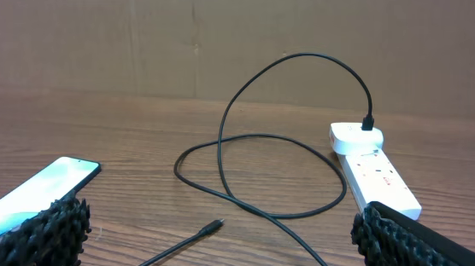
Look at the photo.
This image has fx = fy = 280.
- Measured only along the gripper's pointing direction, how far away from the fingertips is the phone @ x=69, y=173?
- 24.1 cm
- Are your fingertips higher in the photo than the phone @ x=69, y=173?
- No
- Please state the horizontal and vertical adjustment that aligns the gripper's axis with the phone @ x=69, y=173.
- Left: 22.4 cm / down: 16.5 cm
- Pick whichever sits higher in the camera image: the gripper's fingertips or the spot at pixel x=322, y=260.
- The gripper's fingertips
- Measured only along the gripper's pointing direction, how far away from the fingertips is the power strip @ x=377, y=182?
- 20.6 cm
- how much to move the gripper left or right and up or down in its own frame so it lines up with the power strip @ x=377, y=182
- Right: 18.3 cm / down: 15.1 cm
